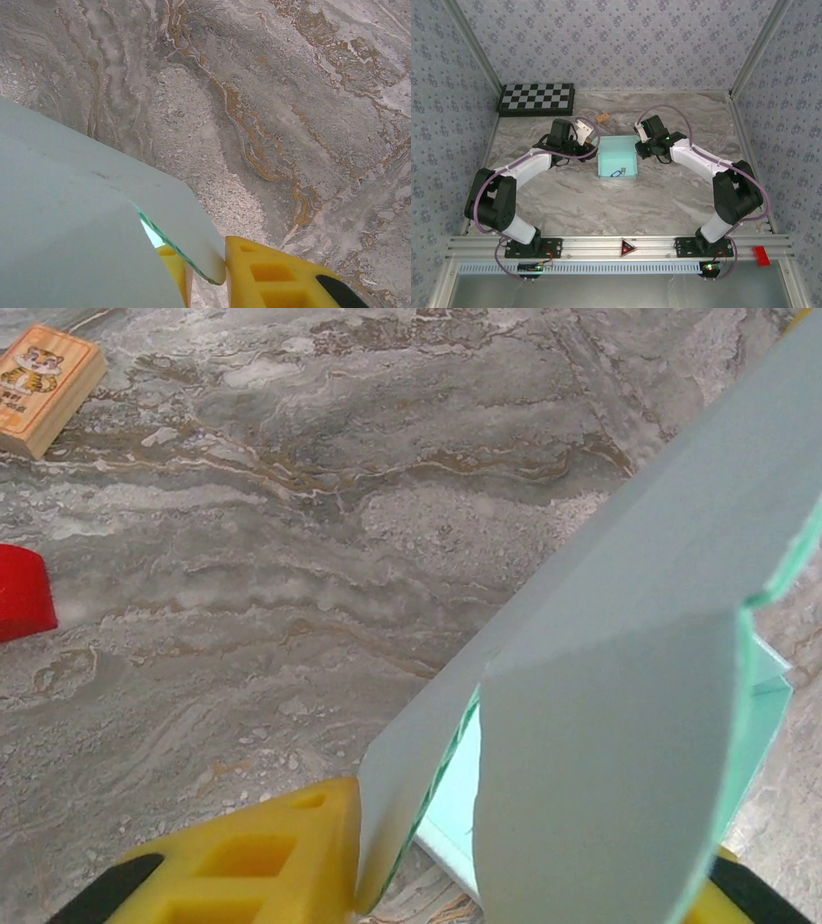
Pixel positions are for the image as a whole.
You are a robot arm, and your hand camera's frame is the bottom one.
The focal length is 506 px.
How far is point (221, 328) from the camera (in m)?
0.266
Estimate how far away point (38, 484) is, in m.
0.212
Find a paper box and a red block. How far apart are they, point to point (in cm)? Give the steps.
Paper box: pixel (616, 693), depth ~ 5.4 cm
Red block: pixel (20, 593), depth ~ 18.1 cm
Gap in the image plane ~ 16.7 cm
Depth gap = 18.1 - 5.4 = 12.7 cm
Straight-line distance = sqrt(gap in the image plane**2 + depth gap**2) = sqrt(16.7**2 + 12.7**2) = 21.0 cm
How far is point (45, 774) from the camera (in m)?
0.173
